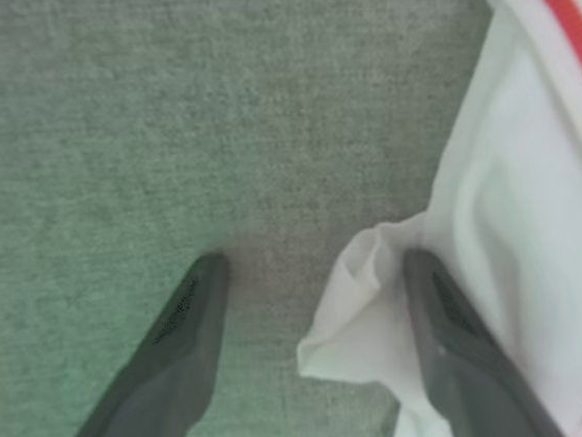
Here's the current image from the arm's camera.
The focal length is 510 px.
Please tell me the depth of pixel (456, 169) as seen from the camera. I need it in inches.
Answer: About 3.5 inches
What depth would a depth sensor at the camera report for pixel (332, 48) in inches?
Answer: About 3.4 inches
If you measured straight from pixel (449, 19) to pixel (465, 93) with a ruler, what would you get in inches?
Answer: About 0.5 inches
